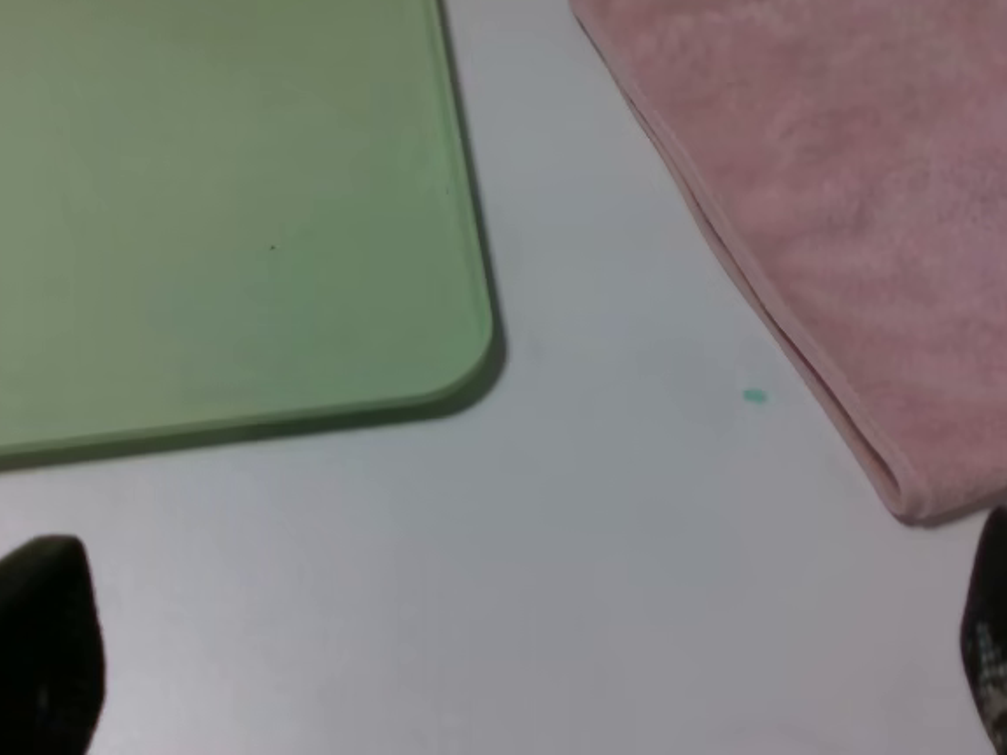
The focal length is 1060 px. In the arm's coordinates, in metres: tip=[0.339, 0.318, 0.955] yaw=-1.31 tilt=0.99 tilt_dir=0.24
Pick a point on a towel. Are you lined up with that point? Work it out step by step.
Towel: at (829, 72)
Where the gripper would land if it went straight down: below the picture
Gap right in the picture ≈ 0.134 m
Gap up in the picture ≈ 0.271 m
Picture right, in the arm's axes = (cos(yaw), sin(yaw)) = (cos(-1.31), sin(-1.31)) = (0.258, -0.966)
Picture up, in the arm's axes = (-sin(yaw), cos(yaw)) = (0.966, 0.258)
Move = gap right * picture right + gap up * picture up = 0.134 * (0.258, -0.966) + 0.271 * (0.966, 0.258) = (0.296, -0.060) m
Target = tip + move = (0.339, 0.318) + (0.296, -0.060) = (0.635, 0.258) m
Length of the move = sqrt(0.296^2 + (-0.060)^2) = 0.302 m
Lined up (within 0.02 m)? 0.302 >= 0.02, so no
